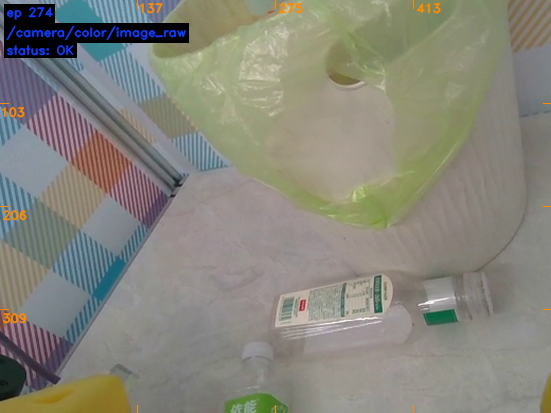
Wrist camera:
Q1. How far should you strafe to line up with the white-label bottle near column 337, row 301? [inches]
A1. 0.3 in right

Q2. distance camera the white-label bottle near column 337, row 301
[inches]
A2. 15.1 in

